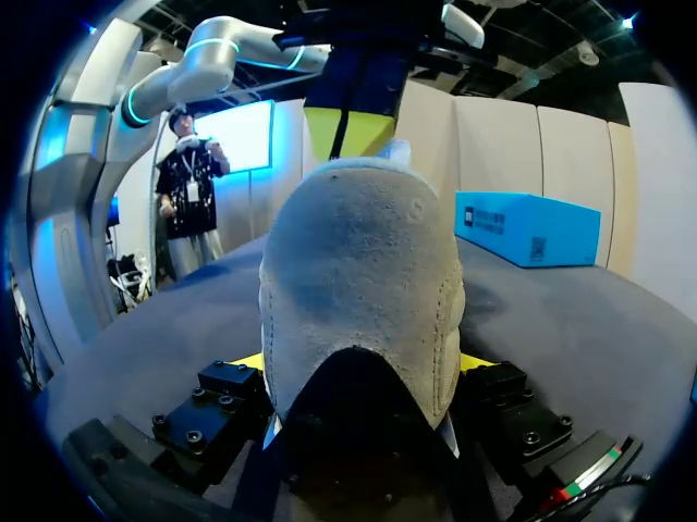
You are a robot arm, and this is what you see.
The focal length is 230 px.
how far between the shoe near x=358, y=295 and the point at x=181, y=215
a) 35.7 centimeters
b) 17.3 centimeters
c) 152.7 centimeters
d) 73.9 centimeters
c
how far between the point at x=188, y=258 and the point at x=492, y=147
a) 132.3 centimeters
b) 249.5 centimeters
b
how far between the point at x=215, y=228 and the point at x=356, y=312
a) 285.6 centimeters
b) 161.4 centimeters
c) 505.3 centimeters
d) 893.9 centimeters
b
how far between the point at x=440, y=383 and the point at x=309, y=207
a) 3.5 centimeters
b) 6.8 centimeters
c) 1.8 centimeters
b
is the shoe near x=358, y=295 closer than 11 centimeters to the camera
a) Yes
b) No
a
